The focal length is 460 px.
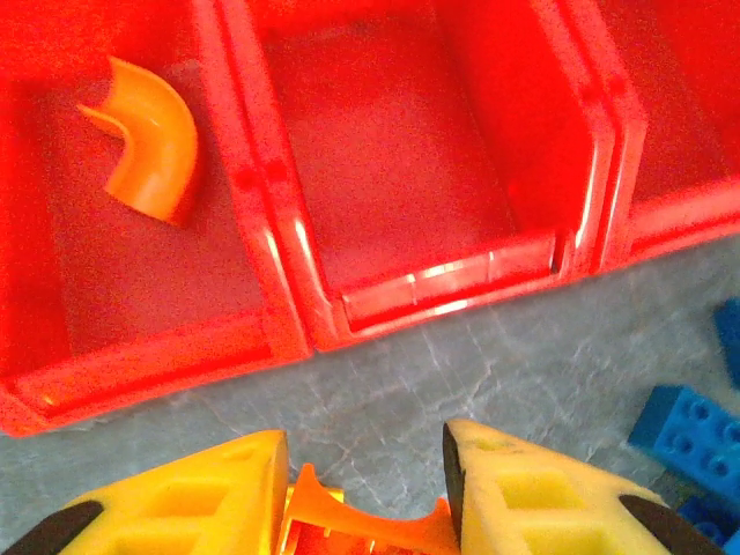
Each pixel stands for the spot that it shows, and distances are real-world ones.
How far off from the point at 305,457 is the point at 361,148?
0.497 feet

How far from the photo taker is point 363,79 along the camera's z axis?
0.24m

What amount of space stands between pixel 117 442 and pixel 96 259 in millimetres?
85

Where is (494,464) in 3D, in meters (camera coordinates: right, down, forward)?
(0.021, 0.029, 0.072)

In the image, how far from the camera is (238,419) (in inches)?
8.08

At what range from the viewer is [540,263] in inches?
7.33

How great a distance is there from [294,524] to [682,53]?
0.975 feet

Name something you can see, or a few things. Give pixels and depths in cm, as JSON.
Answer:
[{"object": "grey table", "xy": [463, 370], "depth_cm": 21.3}, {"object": "orange brick", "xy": [348, 526], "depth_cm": 8.0}, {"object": "containers", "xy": [306, 295], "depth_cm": 16.2}]

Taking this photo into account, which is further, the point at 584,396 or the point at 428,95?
the point at 428,95

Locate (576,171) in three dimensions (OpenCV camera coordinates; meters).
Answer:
(0.078, -0.039, 0.166)

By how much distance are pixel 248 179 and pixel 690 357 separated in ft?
0.72

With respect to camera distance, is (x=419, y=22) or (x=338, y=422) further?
(x=419, y=22)

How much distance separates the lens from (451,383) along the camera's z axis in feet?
0.69

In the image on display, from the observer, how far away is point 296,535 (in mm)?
81

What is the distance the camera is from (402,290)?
0.583 feet

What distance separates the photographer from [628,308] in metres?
0.22

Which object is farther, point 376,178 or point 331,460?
point 376,178

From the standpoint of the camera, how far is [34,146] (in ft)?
0.72
